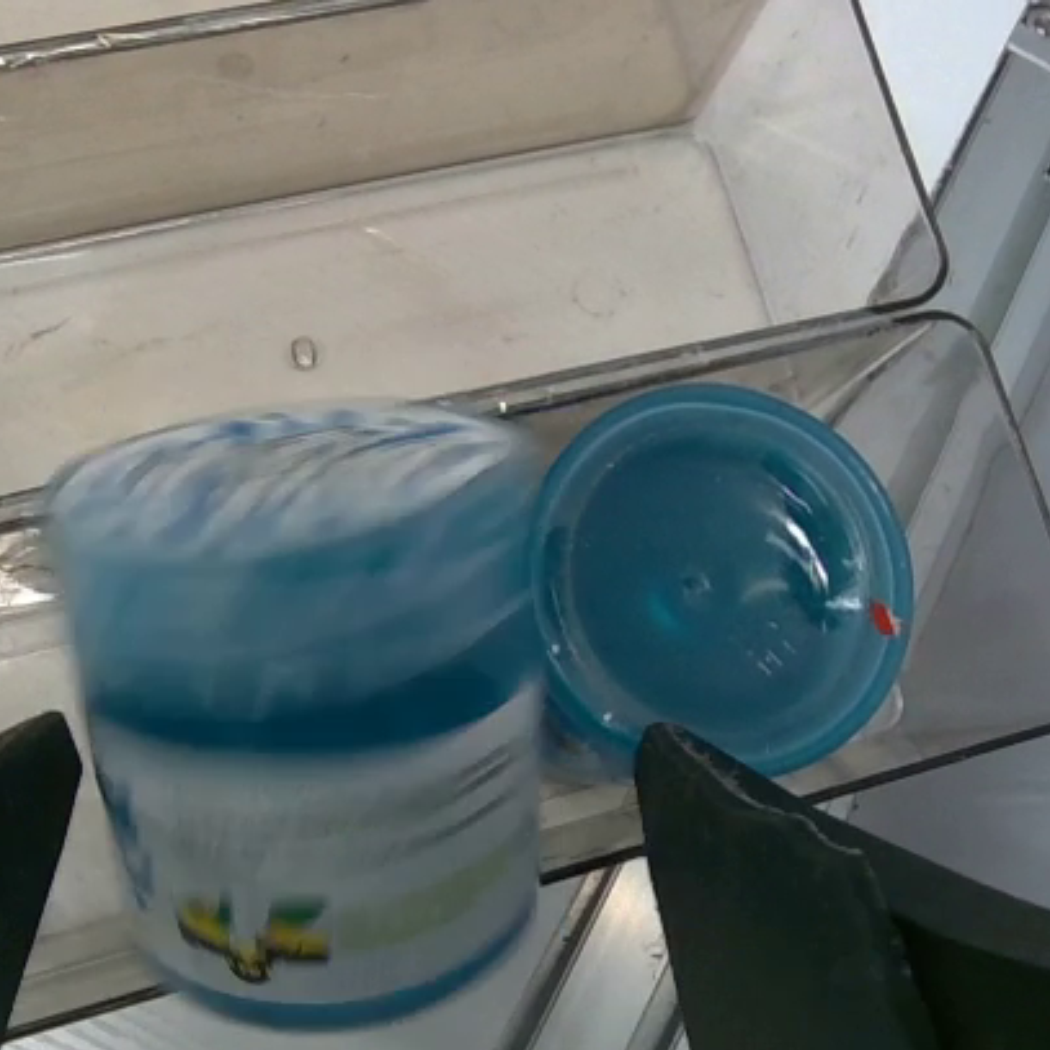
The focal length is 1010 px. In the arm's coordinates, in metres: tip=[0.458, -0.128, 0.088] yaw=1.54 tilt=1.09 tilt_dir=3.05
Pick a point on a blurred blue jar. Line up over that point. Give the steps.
Blurred blue jar: pixel (305, 710)
Going straight down, the gripper lands at: (352, 746)
Offset right in the image ≈ -0.007 m
Offset up in the image ≈ 0.002 m
Image right, in the arm's axes = (cos(yaw), sin(yaw)) = (cos(1.54), sin(1.54)) = (0.031, 1.000)
Image up, in the arm's axes = (-sin(yaw), cos(yaw)) = (-1.000, 0.031)
Move = offset right × image right + offset up × image up = -0.007 × (0.031, 1.000) + 0.002 × (-1.000, 0.031) = (-0.002, -0.007) m
Target = tip + move = (0.458, -0.128) + (-0.002, -0.007) = (0.456, -0.135) m
Length of the move = √((-0.002)² + (-0.007)²) = 0.007 m
Lined up before moving (within 0.02 m)? 0.007 < 0.02, so yes
